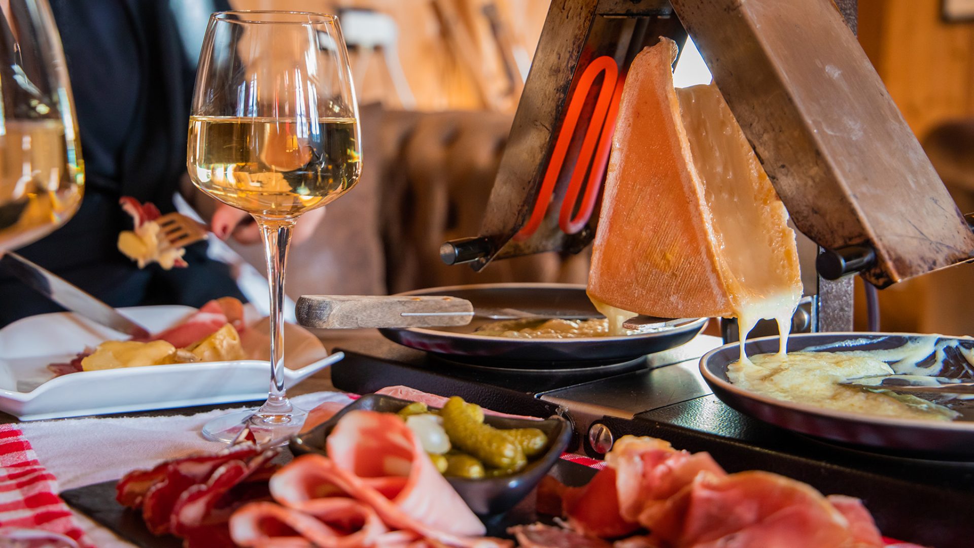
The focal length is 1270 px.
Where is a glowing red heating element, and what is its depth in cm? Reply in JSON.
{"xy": [585, 155], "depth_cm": 81.7}
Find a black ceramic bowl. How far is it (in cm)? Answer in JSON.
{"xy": [467, 489], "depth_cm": 52.0}
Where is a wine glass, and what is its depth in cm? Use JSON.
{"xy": [274, 151], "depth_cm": 67.5}
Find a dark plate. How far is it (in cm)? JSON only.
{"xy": [536, 345], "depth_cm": 72.1}
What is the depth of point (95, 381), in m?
0.713
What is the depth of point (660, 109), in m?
0.679
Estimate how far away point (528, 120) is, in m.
0.799
